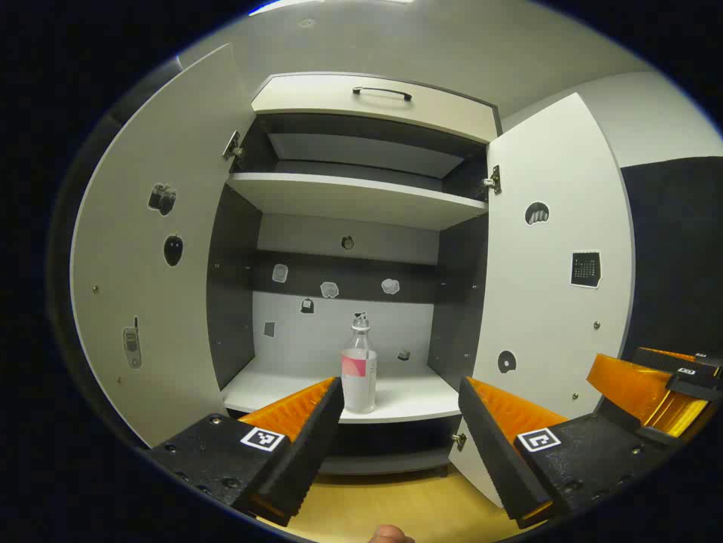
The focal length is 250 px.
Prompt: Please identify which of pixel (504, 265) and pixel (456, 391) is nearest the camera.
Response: Pixel (504, 265).

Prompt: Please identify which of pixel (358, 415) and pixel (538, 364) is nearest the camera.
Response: Pixel (538, 364).

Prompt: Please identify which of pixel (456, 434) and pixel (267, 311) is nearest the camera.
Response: Pixel (456, 434).

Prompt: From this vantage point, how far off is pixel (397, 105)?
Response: Approximately 35.0 cm.

